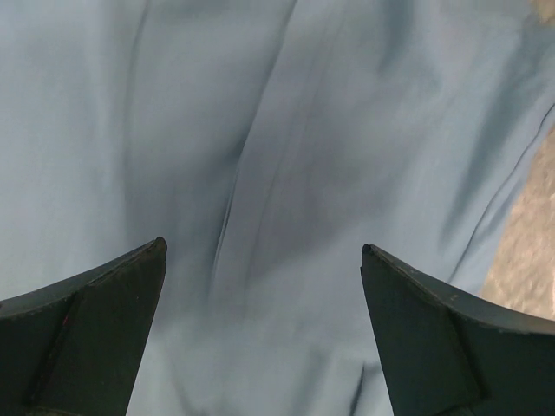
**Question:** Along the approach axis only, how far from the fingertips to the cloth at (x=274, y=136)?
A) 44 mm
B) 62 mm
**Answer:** B) 62 mm

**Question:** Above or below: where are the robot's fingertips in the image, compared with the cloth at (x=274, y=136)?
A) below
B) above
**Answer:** A) below

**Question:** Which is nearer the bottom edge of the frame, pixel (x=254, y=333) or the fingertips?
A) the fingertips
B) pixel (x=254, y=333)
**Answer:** B) pixel (x=254, y=333)

